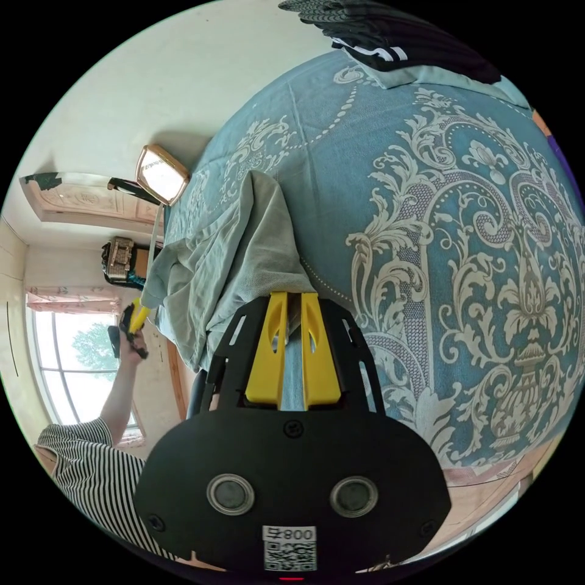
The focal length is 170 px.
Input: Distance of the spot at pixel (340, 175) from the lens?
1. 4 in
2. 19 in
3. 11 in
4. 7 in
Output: 4
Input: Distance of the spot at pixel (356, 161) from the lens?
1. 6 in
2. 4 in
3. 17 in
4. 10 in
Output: 1
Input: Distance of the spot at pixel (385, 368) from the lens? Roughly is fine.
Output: 5 in
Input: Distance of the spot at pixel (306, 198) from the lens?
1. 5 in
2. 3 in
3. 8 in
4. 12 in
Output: 3
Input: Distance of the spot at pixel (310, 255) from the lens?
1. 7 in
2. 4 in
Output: 1
